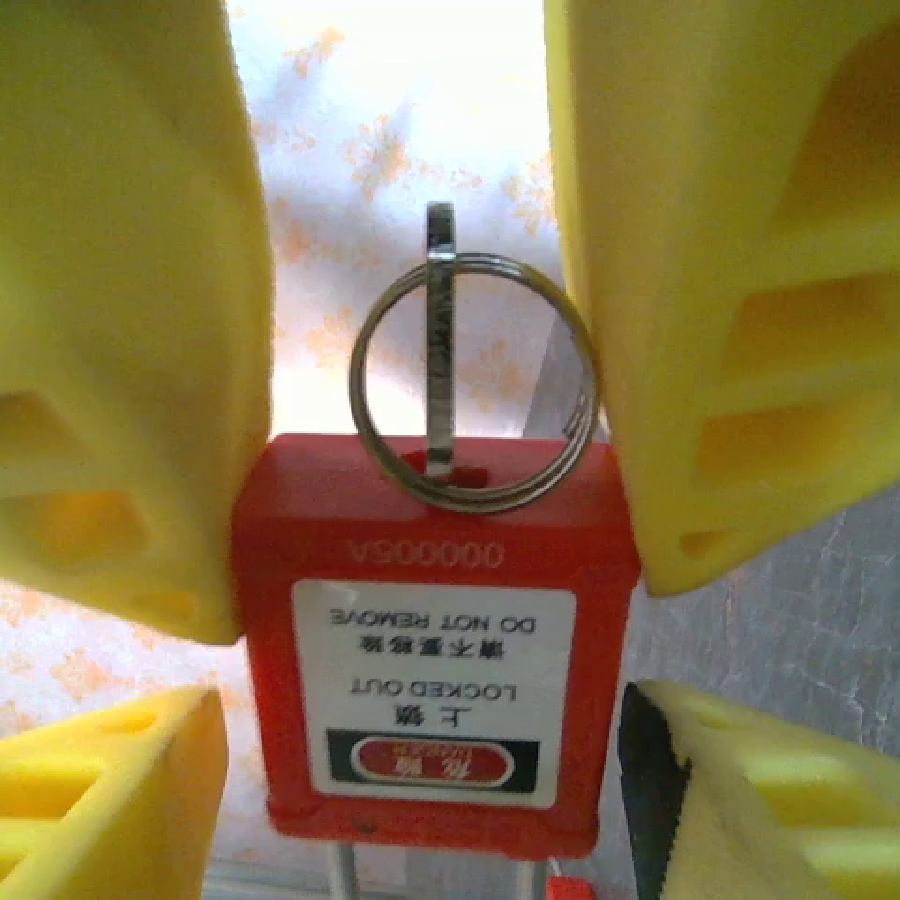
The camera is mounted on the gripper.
Prompt: wrist view, fingers at the padlock at x=435, y=642, up or down?
Response: Shift up, then it points at the padlock at x=435, y=642.

